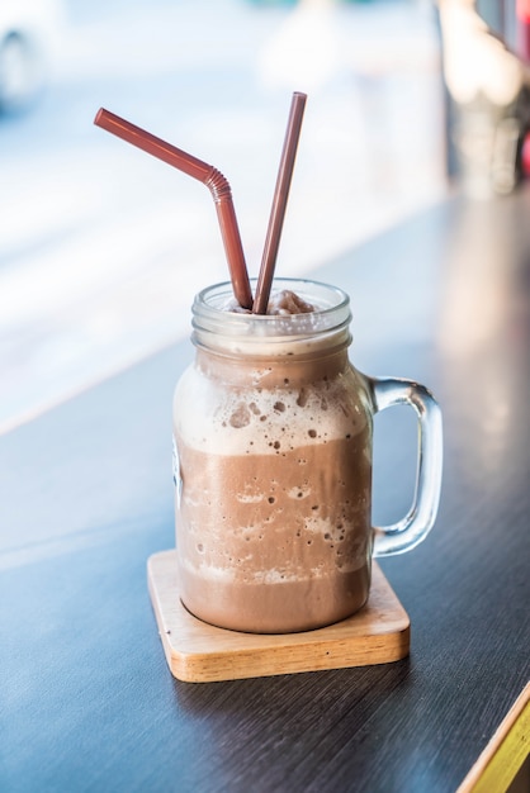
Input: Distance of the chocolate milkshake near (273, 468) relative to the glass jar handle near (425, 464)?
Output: Roughly 0.084 metres.
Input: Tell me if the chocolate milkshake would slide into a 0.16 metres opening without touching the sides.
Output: Yep
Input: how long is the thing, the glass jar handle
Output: Around 0.072 metres long.
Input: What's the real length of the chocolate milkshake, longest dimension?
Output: It's 0.135 metres long.
